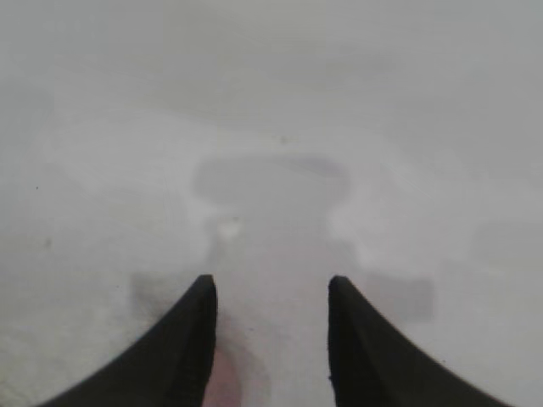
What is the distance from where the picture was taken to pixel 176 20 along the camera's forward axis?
0.723 ft

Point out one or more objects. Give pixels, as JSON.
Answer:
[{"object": "peach", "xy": [222, 387]}]

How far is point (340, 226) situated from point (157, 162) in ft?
0.323

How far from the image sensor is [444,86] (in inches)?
8.44

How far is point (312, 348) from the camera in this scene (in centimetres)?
22.0

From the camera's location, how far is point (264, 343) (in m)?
0.221

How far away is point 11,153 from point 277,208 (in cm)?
13.9

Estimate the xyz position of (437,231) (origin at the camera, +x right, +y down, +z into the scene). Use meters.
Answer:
(0.080, 0.018, 0.215)

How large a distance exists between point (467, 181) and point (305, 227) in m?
0.082

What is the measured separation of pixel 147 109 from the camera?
8.73 inches

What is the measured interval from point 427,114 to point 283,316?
0.404ft

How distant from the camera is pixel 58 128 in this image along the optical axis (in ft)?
0.734

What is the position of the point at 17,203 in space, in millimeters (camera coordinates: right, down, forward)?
(-132, 5, 226)

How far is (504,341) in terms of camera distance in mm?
215

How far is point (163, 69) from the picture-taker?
221 mm
